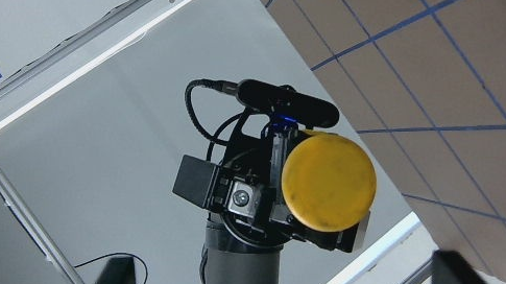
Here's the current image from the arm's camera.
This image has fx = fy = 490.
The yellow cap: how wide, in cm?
3.9 centimeters.

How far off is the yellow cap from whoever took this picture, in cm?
20.1 centimeters.

